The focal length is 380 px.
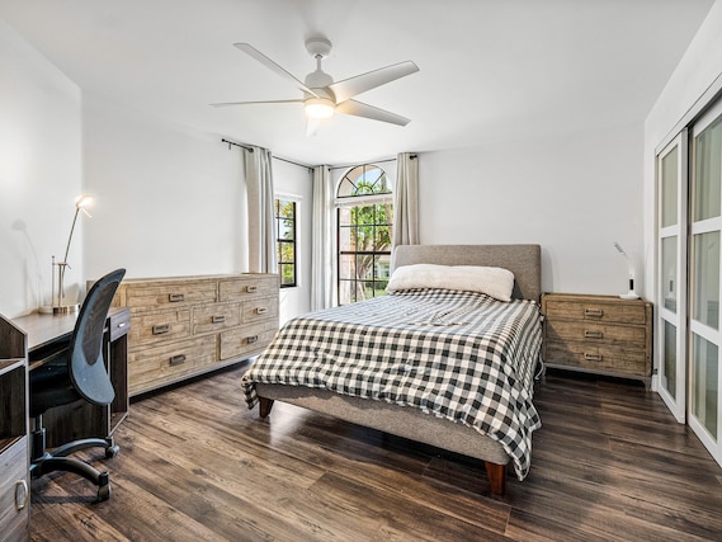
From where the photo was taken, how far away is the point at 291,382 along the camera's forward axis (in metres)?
2.39

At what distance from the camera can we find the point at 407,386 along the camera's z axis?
2.04 meters

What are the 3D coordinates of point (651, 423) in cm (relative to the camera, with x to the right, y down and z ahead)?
(196, 103, 260)

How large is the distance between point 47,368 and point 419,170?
4011 mm

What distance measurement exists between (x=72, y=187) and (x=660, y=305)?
4684 millimetres

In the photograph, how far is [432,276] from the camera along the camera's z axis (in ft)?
13.1

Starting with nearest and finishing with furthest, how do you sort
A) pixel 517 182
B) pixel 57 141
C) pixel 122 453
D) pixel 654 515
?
pixel 654 515, pixel 122 453, pixel 57 141, pixel 517 182

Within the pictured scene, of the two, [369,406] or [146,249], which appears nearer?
[369,406]

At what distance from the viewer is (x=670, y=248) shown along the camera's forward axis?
2868mm

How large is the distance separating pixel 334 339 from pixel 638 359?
8.84ft

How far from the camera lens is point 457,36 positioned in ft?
7.11

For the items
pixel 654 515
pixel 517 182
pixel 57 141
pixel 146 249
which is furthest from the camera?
pixel 517 182

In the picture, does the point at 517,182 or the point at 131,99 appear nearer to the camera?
the point at 131,99

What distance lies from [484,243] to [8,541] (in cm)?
423

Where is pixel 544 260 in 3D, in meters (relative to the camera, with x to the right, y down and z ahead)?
(1.95, -0.11, 4.08)

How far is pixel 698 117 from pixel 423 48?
5.64 feet

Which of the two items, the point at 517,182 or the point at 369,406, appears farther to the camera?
the point at 517,182

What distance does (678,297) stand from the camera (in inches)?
102

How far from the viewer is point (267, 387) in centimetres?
256

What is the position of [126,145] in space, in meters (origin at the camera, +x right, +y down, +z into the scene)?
(-2.05, -1.10, 3.35)

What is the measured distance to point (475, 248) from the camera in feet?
13.9

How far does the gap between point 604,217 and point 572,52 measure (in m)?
2.00

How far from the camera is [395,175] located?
4954 millimetres
